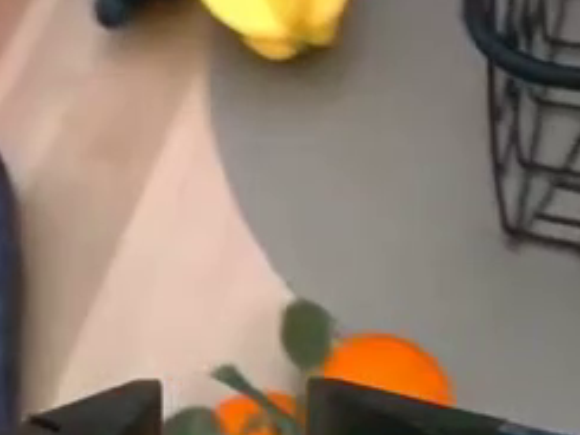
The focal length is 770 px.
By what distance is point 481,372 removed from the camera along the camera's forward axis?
0.27 m

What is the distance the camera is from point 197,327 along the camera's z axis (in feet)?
0.95

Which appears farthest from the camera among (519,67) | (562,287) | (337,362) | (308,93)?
(308,93)

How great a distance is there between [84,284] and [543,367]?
17.1 centimetres

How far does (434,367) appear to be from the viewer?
0.24 m

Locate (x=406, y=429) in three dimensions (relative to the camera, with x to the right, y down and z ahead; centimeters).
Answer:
(1.1, 2.1, 7.7)

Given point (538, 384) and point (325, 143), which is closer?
point (538, 384)

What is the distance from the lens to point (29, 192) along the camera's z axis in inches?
12.72

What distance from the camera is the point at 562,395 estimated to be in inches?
10.58

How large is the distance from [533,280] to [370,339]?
3.10 inches

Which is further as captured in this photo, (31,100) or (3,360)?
(31,100)

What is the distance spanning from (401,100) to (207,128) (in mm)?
81

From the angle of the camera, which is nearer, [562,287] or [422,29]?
[562,287]

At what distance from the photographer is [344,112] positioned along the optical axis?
334 millimetres

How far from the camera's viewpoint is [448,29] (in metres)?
0.35

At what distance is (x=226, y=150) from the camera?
32.7cm

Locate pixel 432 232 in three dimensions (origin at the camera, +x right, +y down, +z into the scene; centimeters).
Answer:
(5.2, 0.7, 30.3)

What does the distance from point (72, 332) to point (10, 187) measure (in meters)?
0.06

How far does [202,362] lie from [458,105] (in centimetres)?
15.0

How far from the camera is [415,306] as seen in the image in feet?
0.94

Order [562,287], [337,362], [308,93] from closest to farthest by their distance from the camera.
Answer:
[337,362] < [562,287] < [308,93]

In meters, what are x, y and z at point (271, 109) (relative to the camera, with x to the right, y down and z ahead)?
(-0.010, -0.045, 0.337)

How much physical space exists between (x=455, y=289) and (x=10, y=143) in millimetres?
201
